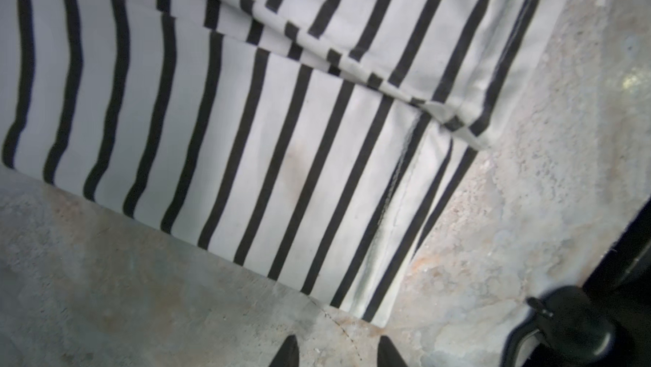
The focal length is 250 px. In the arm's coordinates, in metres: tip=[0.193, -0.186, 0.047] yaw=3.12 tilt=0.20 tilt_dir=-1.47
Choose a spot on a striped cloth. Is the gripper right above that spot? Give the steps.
Striped cloth: pixel (279, 119)
Going straight down, the gripper lands at: (336, 282)
Error right in the image ≈ -0.027 m
Error up in the image ≈ 0.079 m
Image right, in the arm's axes = (cos(yaw), sin(yaw)) = (cos(3.12), sin(3.12)) = (-1.000, 0.022)
Image up, in the arm's axes = (-sin(yaw), cos(yaw)) = (-0.022, -1.000)
Move = error right × image right + error up × image up = -0.027 × (-1.000, 0.022) + 0.079 × (-0.022, -1.000) = (0.025, -0.080) m
New position = tip + move = (0.193, -0.186) + (0.025, -0.080) = (0.218, -0.266) m
Length of the move = √(0.025² + (-0.080)²) = 0.084 m
Lined up (within 0.02 m)? 0.084 ≥ 0.02, so no
